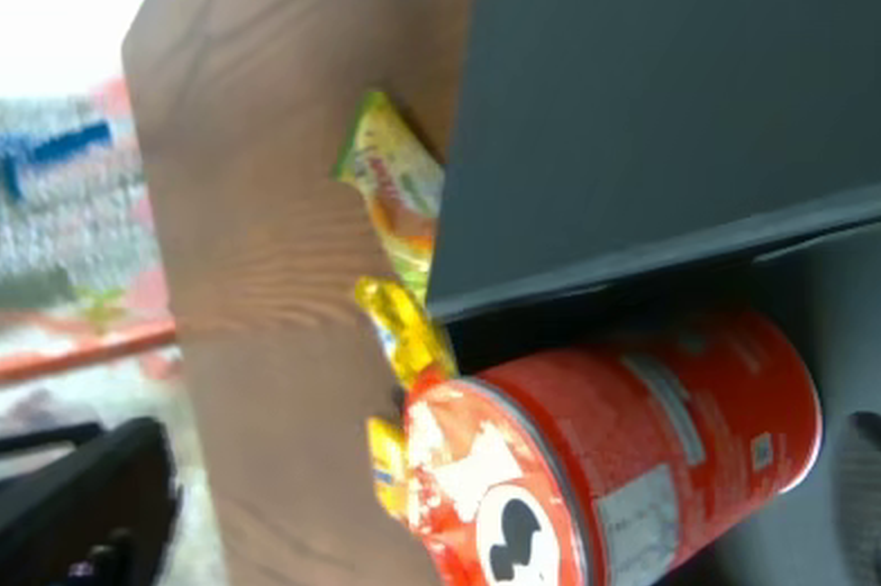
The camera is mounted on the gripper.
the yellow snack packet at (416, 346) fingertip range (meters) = 0.261
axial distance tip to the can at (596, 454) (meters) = 0.057
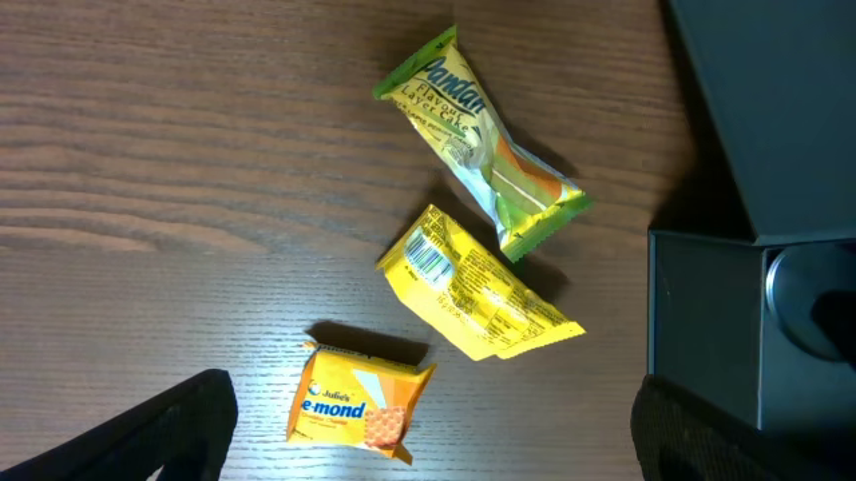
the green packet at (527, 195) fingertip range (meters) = 0.146
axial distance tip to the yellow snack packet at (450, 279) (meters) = 0.122
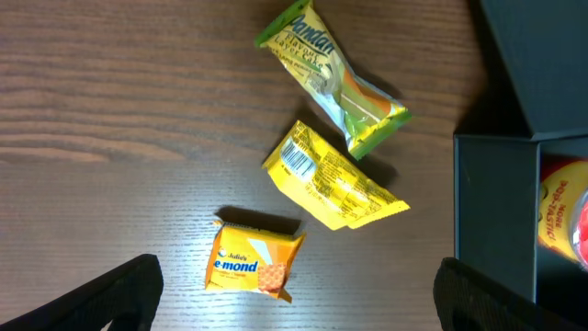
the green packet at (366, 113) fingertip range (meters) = 0.148
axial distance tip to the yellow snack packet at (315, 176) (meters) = 0.124
